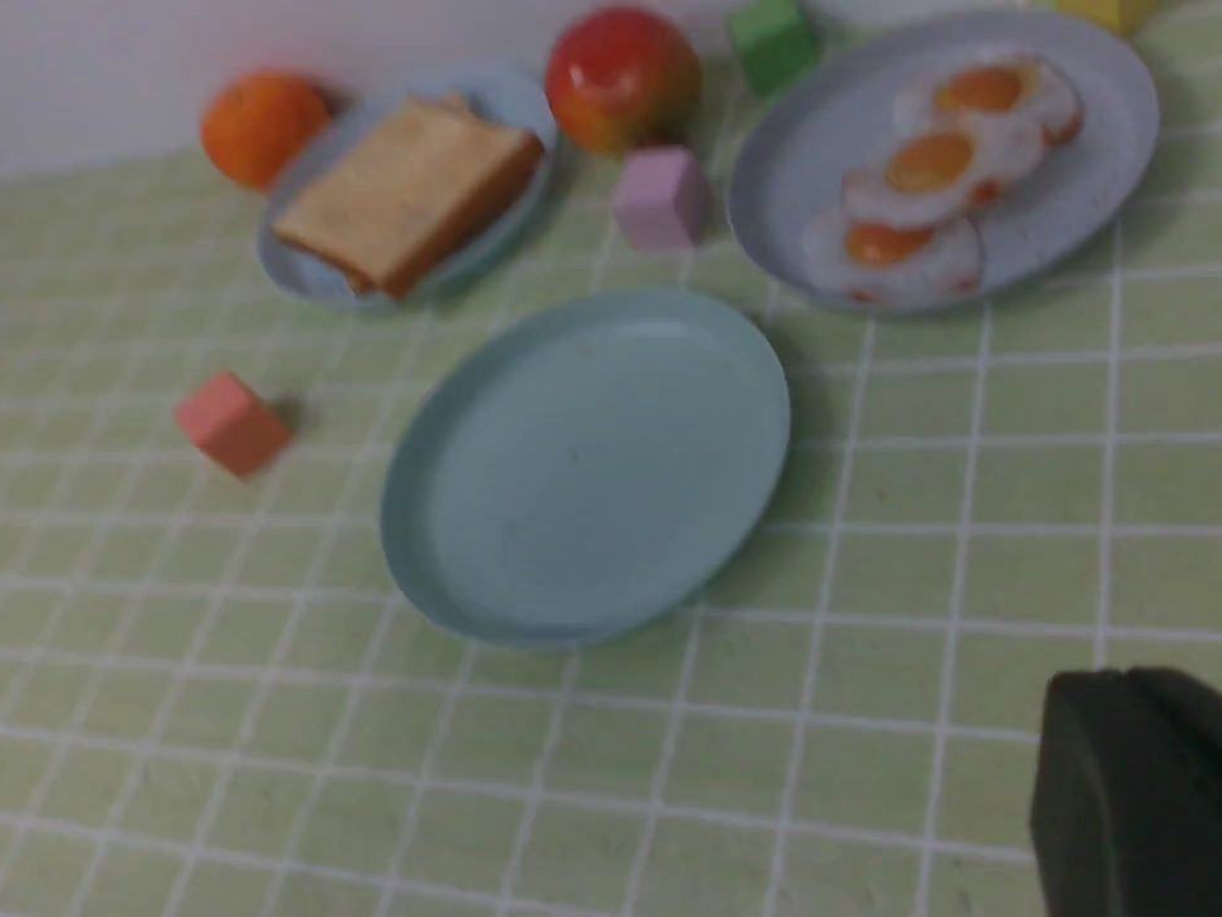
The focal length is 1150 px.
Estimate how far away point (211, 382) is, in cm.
57.4
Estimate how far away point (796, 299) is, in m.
0.51
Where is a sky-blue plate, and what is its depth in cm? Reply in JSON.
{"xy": [589, 460], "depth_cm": 50.2}
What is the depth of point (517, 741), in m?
0.44
